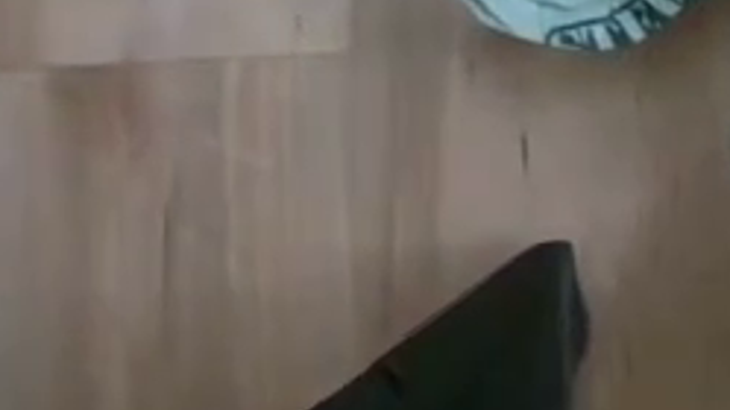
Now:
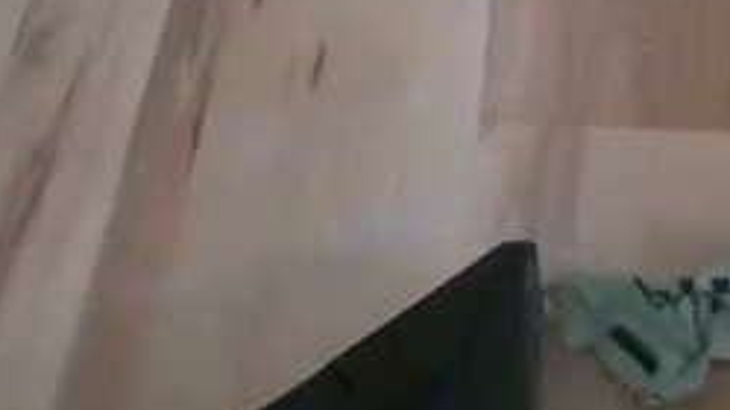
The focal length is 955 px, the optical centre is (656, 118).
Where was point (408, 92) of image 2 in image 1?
out of view
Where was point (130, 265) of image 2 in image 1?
out of view
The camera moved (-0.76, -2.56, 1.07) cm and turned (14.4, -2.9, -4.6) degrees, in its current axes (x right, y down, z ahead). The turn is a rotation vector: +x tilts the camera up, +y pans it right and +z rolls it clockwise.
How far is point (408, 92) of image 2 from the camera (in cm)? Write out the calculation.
In image 1: out of view, so can't triangulate
Depth ≈ 13.0 cm
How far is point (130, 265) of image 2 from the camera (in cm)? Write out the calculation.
In image 1: out of view, so can't triangulate
Depth ≈ 11.4 cm
